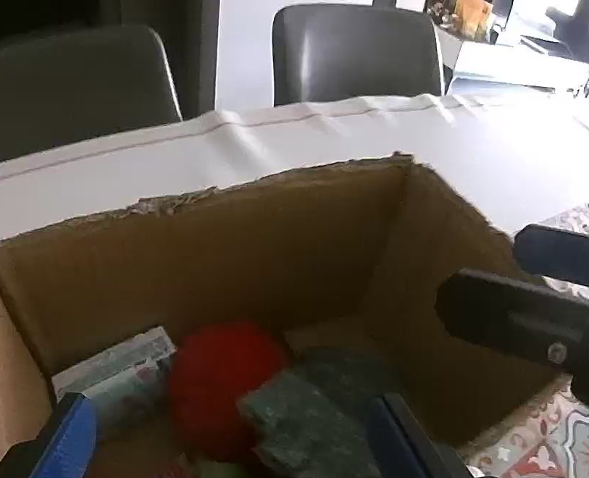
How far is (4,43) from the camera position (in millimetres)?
2269

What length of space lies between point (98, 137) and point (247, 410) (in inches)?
16.04

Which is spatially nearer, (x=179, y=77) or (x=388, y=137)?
(x=388, y=137)

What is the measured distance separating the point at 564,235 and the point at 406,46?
2.255ft

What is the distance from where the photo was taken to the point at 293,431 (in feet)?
0.622

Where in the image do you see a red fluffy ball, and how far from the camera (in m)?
[226,386], 0.205 m

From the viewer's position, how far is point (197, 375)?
20.9 centimetres

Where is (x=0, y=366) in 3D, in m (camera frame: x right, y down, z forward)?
(-0.108, 0.046, 0.133)

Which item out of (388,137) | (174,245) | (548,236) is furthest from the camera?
(388,137)

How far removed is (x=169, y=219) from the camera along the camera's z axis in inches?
7.47

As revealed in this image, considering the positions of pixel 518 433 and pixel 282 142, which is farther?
pixel 282 142

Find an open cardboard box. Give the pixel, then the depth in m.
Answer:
[208,256], 0.217 m

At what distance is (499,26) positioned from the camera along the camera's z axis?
261.1 cm

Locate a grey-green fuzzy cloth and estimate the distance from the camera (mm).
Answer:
[313,429], 194 mm

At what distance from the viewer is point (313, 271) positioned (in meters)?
0.269

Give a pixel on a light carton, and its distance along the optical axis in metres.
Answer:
[121,371], 0.212 metres

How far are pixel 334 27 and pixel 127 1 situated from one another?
3.248ft

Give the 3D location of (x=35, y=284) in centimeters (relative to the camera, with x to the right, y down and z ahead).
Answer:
(-11.4, 1.9, 17.3)

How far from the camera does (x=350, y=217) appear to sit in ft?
0.820

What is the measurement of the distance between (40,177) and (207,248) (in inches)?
12.11

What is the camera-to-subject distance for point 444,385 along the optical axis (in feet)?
0.861
